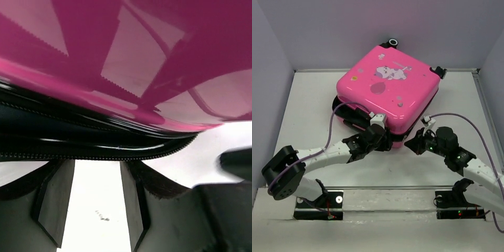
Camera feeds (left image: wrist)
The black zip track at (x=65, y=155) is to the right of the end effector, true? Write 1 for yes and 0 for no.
0

